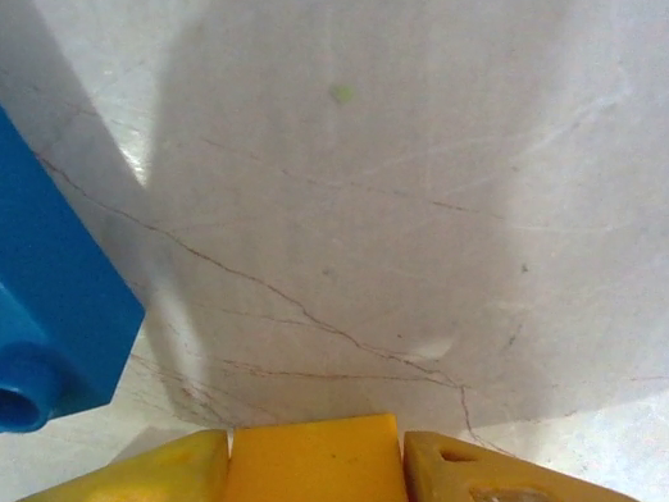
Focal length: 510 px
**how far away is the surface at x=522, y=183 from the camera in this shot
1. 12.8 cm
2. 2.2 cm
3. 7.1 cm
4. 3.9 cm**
3. 7.1 cm

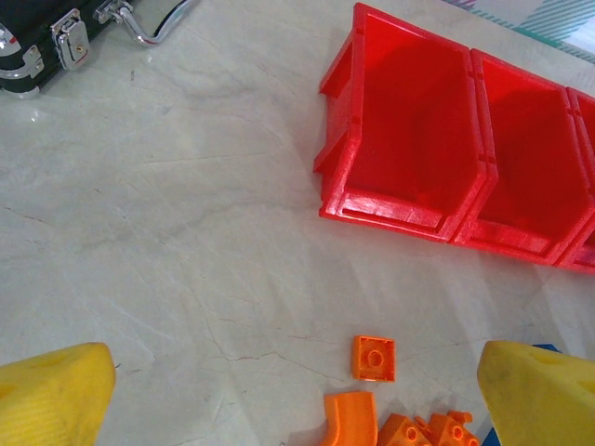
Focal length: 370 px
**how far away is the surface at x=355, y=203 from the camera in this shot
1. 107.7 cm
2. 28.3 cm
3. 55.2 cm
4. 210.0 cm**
2. 28.3 cm

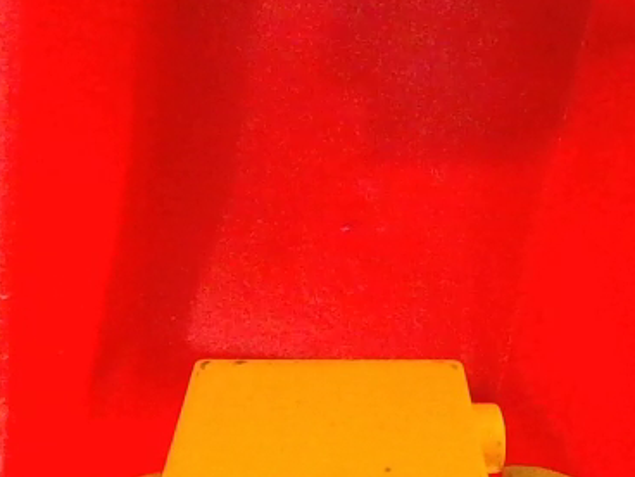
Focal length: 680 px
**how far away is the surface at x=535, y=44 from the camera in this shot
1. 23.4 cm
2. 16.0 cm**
2. 16.0 cm

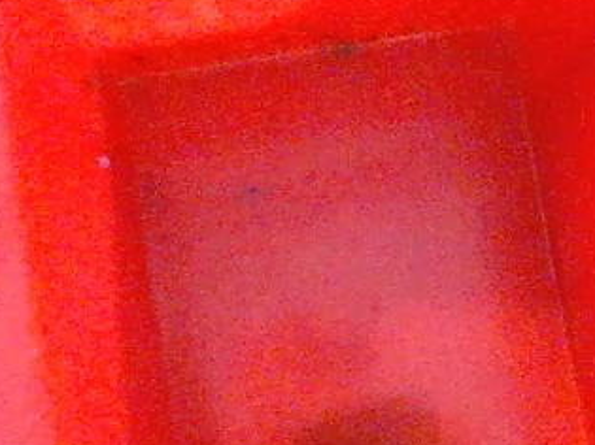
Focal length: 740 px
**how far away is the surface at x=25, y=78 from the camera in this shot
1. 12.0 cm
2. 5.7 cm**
1. 12.0 cm

